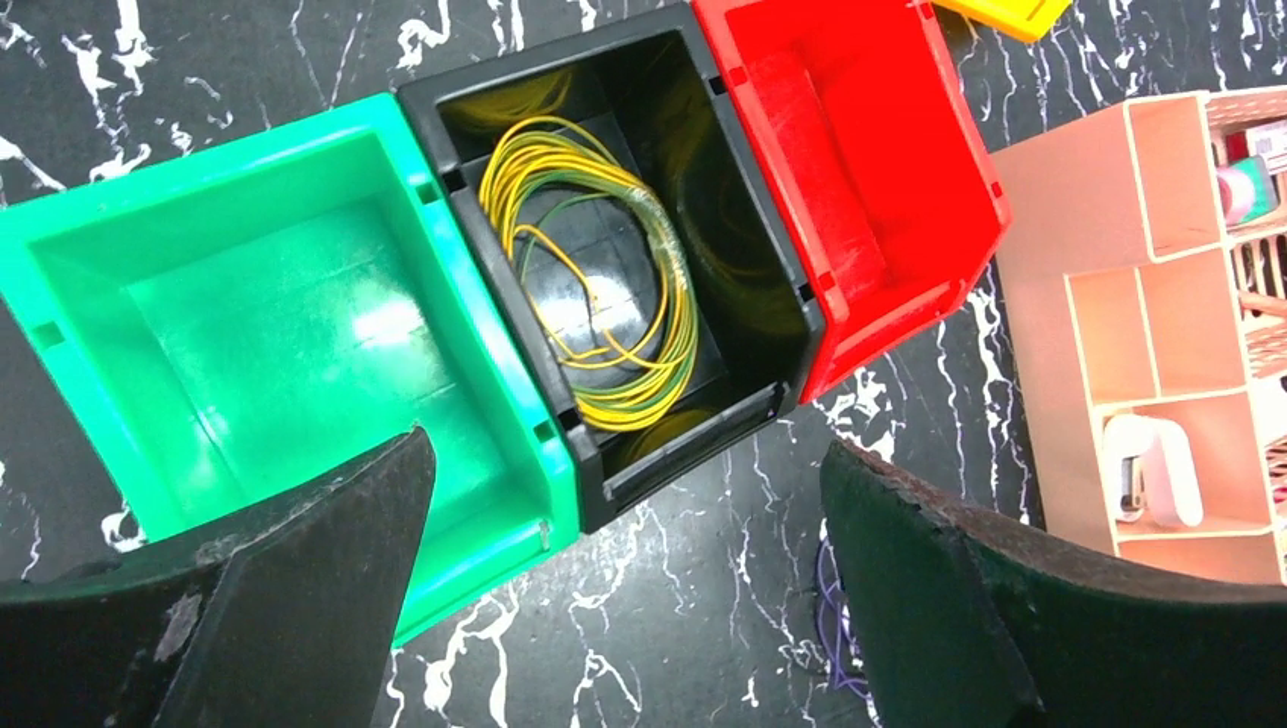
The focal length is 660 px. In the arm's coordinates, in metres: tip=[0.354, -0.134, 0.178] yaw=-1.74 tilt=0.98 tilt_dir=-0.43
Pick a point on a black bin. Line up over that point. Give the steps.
Black bin: at (627, 79)
Going straight down, the gripper lands at: (535, 433)
Offset right in the picture ≈ 0.045 m
Offset up in the picture ≈ 0.150 m
Picture right, in the arm's axes = (cos(yaw), sin(yaw)) = (cos(-1.74), sin(-1.74)) = (-0.168, -0.986)
Picture up, in the arm's axes = (-sin(yaw), cos(yaw)) = (0.986, -0.168)
Move = offset right × picture right + offset up × picture up = 0.045 × (-0.168, -0.986) + 0.150 × (0.986, -0.168) = (0.140, -0.070) m
Goal = tip + move = (0.354, -0.134) + (0.140, -0.070) = (0.494, -0.204) m
Length of the move = √(0.140² + (-0.070)²) = 0.157 m
Lined up already (within 0.02 m)? 0.157 ≥ 0.02, so no
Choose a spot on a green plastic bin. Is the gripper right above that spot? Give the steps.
Green plastic bin: at (243, 288)
Going straight down, the gripper lands at: (535, 433)
Offset right in the picture ≈ -0.102 m
Offset up in the picture ≈ 0.056 m
Picture right, in the arm's axes = (cos(yaw), sin(yaw)) = (cos(-1.74), sin(-1.74)) = (-0.168, -0.986)
Picture up, in the arm's axes = (-sin(yaw), cos(yaw)) = (0.986, -0.168)
Move = offset right × picture right + offset up × picture up = -0.102 × (-0.168, -0.986) + 0.056 × (0.986, -0.168) = (0.072, 0.091) m
Goal = tip + move = (0.354, -0.134) + (0.072, 0.091) = (0.426, -0.043) m
Length of the move = √(0.072² + 0.091²) = 0.116 m
Lined up (within 0.02 m)? 0.116 ≥ 0.02, so no
